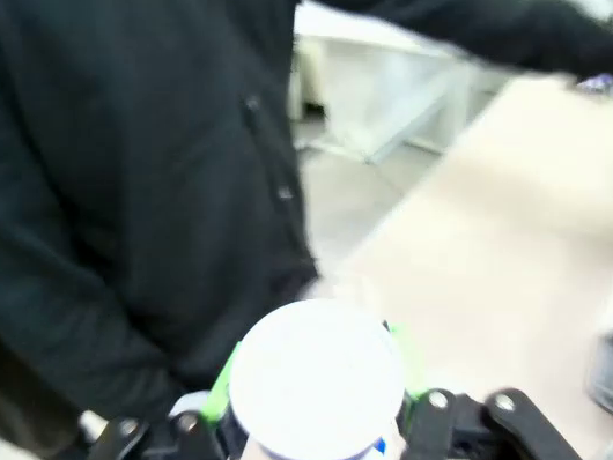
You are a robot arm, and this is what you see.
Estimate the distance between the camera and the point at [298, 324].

12.7 cm

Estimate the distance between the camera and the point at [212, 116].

30.7 cm

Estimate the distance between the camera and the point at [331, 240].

169.5 cm

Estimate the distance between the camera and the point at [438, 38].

38.8 cm

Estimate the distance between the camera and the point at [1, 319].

25.4 cm

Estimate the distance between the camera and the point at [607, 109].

70.8 cm

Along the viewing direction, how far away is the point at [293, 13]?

36.4 cm

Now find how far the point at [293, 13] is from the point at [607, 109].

74.1 cm

